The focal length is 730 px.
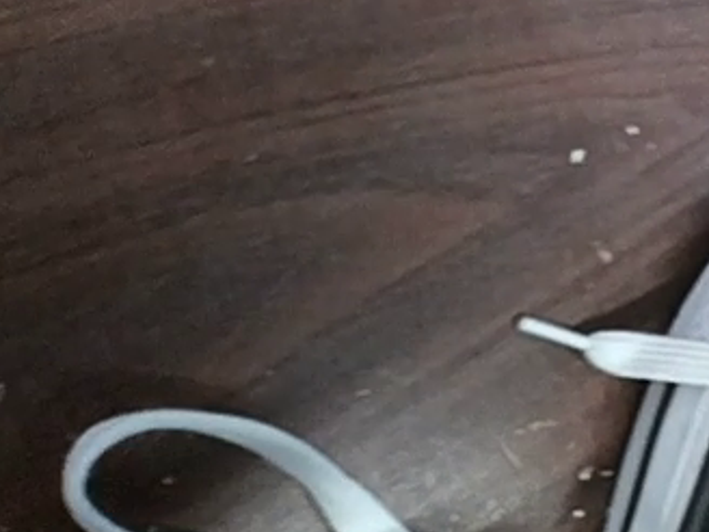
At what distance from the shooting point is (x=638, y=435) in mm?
169

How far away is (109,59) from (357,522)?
0.10 m

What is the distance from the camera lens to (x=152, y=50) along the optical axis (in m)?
0.13

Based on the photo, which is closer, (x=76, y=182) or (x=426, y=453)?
(x=76, y=182)

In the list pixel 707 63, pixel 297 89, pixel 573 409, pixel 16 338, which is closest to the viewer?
pixel 16 338

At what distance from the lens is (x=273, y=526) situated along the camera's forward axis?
134mm

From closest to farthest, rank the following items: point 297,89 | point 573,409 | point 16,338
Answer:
1. point 16,338
2. point 297,89
3. point 573,409

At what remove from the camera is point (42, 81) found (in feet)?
0.39

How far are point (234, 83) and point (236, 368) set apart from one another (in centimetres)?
5.3

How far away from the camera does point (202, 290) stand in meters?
0.13

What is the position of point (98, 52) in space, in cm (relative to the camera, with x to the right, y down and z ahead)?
(-4.7, -3.8, 12.4)

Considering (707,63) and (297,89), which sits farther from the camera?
(707,63)

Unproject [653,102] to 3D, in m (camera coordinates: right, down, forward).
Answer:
(0.080, -0.045, 0.182)

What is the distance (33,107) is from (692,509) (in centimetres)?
16.1

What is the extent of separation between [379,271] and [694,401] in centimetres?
8.3

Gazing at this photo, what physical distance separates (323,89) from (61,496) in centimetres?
9.0

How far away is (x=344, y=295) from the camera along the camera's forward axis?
0.468 feet

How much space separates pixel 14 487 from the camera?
0.376 ft

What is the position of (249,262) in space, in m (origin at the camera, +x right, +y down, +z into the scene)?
(-0.019, -0.001, 0.135)

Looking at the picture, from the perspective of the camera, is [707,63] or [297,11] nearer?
[297,11]

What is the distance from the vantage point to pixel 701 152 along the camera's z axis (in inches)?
7.46

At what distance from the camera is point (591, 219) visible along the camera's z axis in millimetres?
170

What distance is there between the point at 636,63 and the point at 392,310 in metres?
0.10
